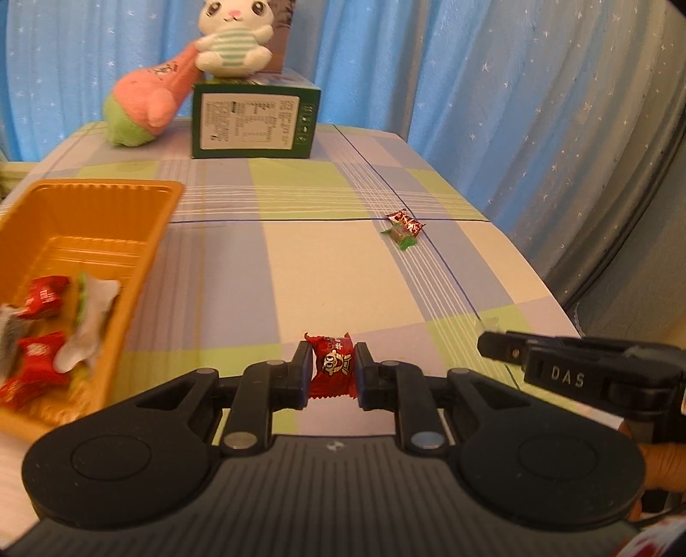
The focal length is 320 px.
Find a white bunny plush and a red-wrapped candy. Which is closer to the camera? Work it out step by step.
White bunny plush: pixel (236, 28), depth ≈ 37.0 cm
Red-wrapped candy: pixel (334, 379), depth ≈ 13.9 cm
Depths: 13.9 < 37.0
Answer: red-wrapped candy
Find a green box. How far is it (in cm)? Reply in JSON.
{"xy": [265, 115], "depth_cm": 45.2}
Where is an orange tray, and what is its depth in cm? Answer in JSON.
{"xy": [103, 229], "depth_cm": 28.8}
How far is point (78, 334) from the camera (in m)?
0.18
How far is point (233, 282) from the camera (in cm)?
29.9
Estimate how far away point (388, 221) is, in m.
0.44
